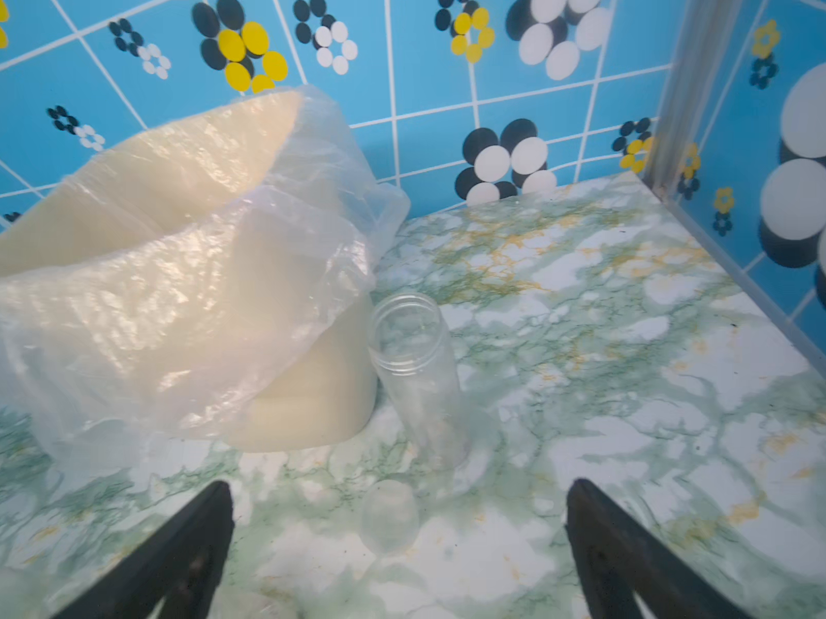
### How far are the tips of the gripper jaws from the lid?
The distance from the fingertips to the lid is 24.6 centimeters.

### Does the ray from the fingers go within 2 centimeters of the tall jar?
no

